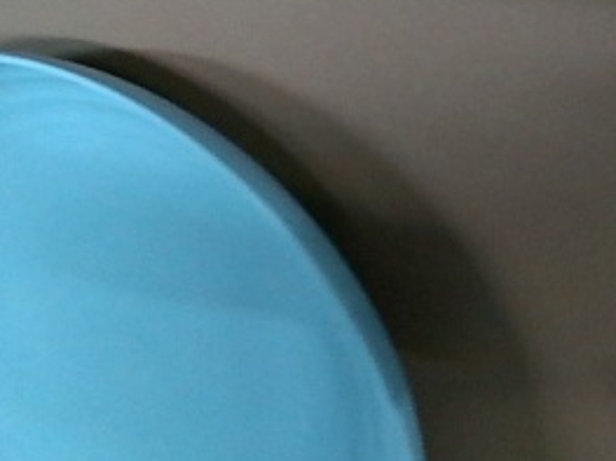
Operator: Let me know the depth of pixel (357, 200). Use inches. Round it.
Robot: 8 inches
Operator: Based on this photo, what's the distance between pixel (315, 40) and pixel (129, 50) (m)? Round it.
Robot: 0.05 meters
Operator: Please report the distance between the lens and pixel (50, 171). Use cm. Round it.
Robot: 25 centimeters
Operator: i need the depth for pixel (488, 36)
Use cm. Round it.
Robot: 18 centimeters
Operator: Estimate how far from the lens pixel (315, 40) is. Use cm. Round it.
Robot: 20 centimeters
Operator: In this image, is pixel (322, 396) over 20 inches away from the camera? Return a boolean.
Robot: false
